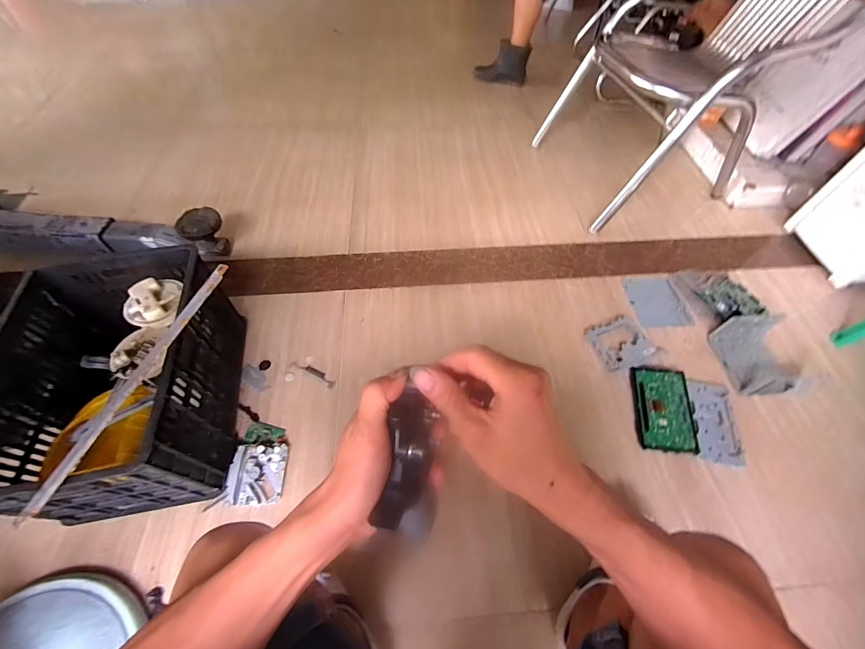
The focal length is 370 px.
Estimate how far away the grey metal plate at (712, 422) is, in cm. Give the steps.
Edges: (708, 382), (722, 464)
Real size ≈ 19.6 cm
Size in pixels = √((722 − 708)² + (464 − 382)²) = 83 px
Depth = focal length × real size ÷ size in pixels = 370 × 19.6 ÷ 83 = 87.4 cm
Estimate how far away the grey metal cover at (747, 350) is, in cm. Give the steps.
Edges: (738, 315), (766, 395)
Real size ≈ 20.9 cm
Size in pixels = √((766 − 738)² + (395 − 315)²) = 85 px
Depth = focal length × real size ÷ size in pixels = 370 × 20.9 ÷ 85 = 91.0 cm
